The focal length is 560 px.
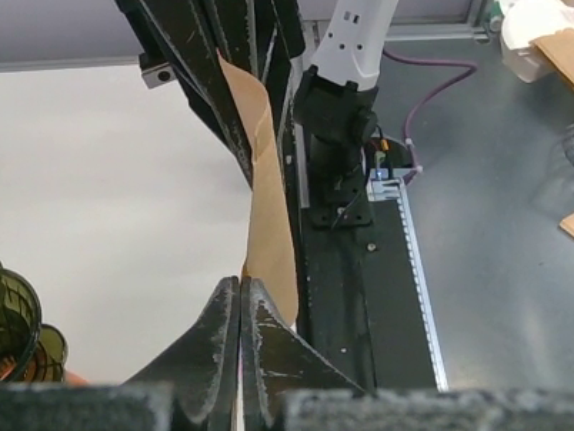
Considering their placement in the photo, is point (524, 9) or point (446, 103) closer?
point (446, 103)

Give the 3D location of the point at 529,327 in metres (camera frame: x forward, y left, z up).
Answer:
(0.593, -0.250, -0.117)

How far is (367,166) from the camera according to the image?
2.305 feet

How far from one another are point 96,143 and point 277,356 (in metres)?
0.716

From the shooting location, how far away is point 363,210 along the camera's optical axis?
2.201 feet

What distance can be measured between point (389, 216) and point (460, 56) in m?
0.335

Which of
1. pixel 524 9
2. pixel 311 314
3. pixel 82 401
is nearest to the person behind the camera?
pixel 82 401

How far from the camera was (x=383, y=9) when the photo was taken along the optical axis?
549 millimetres

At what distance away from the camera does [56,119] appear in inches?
30.64

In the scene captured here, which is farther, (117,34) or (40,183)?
(117,34)

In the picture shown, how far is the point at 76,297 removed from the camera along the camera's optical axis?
1.986 ft

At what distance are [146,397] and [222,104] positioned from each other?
18.1cm

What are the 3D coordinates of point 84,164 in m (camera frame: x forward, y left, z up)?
(0.725, 0.269, 0.067)

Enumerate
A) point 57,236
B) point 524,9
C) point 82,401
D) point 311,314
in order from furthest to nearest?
point 524,9 → point 57,236 → point 311,314 → point 82,401

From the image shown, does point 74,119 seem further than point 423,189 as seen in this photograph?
Yes

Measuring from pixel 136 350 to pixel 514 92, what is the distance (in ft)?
2.038

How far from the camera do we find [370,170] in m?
0.701

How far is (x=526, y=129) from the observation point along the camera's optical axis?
2.518ft

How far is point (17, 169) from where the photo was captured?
721 millimetres

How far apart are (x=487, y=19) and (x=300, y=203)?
0.465m

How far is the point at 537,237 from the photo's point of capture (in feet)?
2.168

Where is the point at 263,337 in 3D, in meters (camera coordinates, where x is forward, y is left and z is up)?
(0.101, 0.004, -0.022)

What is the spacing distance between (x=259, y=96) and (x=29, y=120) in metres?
0.688
